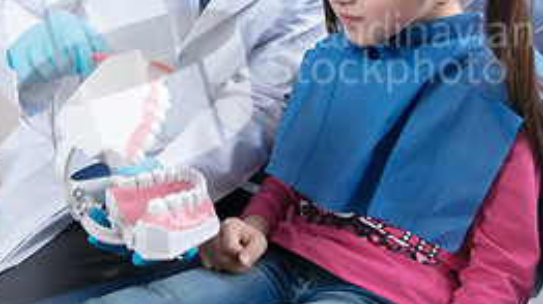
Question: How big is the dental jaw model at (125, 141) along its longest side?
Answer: Approx. 21.8 centimeters

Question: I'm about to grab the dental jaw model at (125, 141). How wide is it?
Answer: Approx. 12.8 centimeters

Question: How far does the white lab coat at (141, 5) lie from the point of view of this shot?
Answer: Approx. 122.8 centimeters

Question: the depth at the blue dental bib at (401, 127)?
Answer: Approx. 101.6 centimeters

